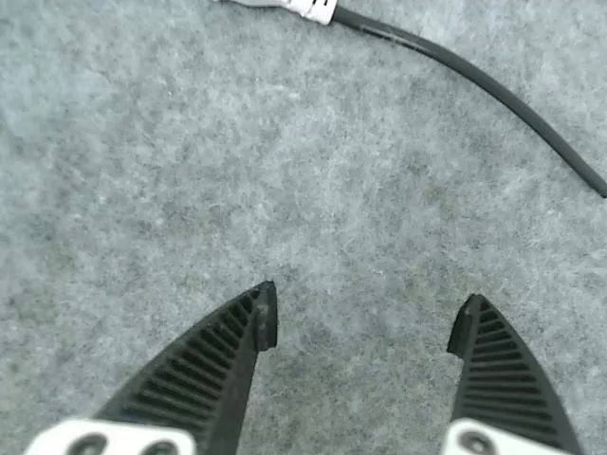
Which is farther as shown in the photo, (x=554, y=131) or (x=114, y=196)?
(x=554, y=131)

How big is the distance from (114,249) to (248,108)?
0.185ft

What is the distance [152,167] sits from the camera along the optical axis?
0.402 ft

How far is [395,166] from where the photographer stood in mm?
141

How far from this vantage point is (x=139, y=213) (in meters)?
0.122

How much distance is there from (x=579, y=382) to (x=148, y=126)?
0.569ft

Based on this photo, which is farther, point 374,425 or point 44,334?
point 374,425

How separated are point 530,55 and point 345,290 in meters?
0.108

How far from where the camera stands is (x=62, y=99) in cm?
11.7

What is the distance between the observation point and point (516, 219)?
15.3cm

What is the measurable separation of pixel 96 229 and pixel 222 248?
0.035 m

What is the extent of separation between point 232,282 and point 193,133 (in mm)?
45

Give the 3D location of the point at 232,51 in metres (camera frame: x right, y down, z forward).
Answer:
(-0.024, -0.053, 0.128)

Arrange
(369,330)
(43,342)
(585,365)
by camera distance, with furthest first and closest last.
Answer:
(585,365), (369,330), (43,342)

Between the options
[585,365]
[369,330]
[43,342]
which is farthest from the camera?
[585,365]

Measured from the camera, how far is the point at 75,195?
0.118 metres

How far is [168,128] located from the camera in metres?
0.124

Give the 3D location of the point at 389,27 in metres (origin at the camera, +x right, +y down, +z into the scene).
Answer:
(0.025, -0.065, 0.139)

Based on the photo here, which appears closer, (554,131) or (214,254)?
(214,254)

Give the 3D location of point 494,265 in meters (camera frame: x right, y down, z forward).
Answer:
(0.064, 0.013, 0.151)

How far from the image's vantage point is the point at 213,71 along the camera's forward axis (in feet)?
0.417

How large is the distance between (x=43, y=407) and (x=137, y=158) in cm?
7.2

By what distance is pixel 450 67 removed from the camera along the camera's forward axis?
0.145 metres
